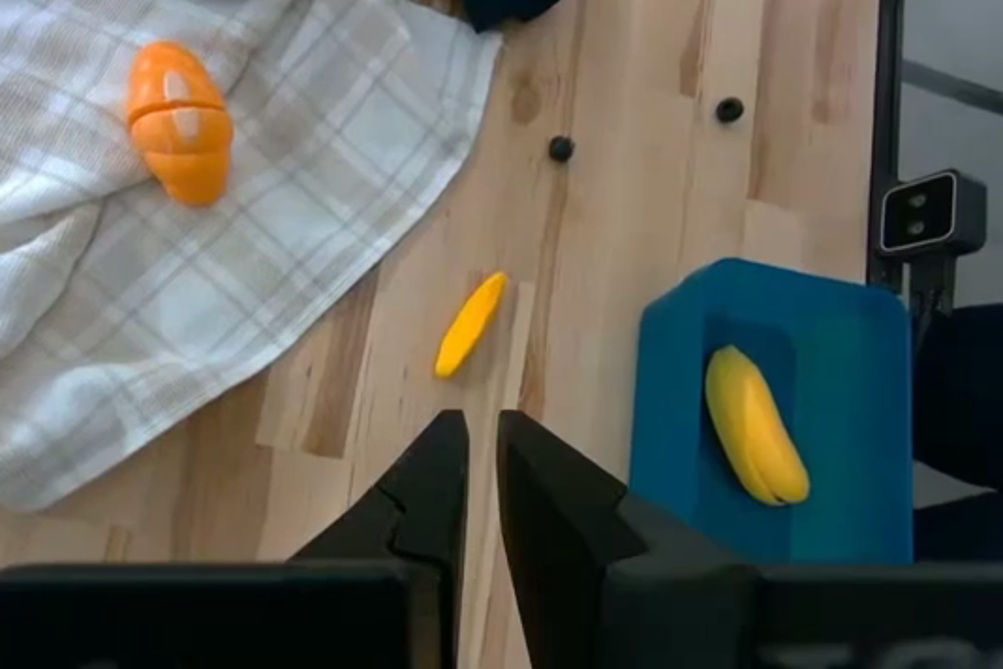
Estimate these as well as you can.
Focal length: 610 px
Prompt: Tell me the width of the banana at [756, 440] in the real world.
Response: Approximately 34 millimeters.

Prompt: What's the end-to-end length of the banana at [756, 440]?
Response: Approximately 89 millimeters.

Prompt: Estimate the camera's range to the white cloth at [59, 305].
Response: Approximately 280 millimeters.

